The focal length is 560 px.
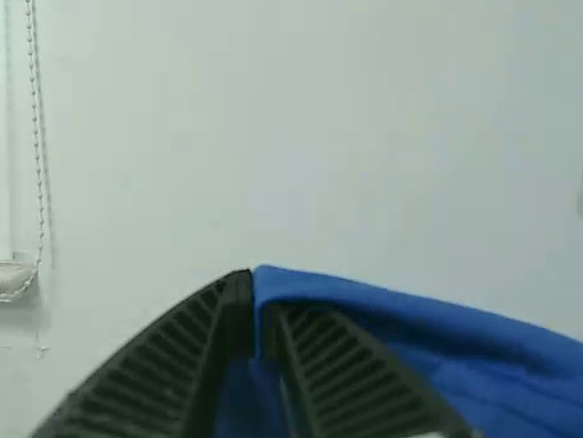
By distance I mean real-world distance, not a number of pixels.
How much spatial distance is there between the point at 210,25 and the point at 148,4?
65mm

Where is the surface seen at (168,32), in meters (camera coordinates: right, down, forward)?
(-0.121, -0.182, 0.536)

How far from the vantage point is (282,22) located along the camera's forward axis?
523mm

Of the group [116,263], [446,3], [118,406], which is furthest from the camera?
[116,263]

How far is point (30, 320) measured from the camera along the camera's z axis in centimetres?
59.3

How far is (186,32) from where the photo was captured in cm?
53.4

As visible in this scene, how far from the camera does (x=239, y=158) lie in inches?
21.50

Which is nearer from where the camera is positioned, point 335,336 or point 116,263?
point 335,336

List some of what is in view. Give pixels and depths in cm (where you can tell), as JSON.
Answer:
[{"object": "bead cord", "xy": [33, 79]}, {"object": "pale wall", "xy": [324, 54], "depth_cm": 52.3}]

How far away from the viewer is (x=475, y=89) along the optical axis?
0.512 metres

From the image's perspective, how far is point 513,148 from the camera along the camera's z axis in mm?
516

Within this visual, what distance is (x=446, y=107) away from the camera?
20.37 inches

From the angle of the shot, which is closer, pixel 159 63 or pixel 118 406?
pixel 118 406

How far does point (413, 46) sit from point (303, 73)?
4.14 inches

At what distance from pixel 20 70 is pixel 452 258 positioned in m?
0.466

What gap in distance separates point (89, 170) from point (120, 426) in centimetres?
51.6

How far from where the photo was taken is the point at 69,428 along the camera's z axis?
85 mm

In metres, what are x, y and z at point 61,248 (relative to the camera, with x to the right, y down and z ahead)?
(-0.239, 0.030, 0.578)
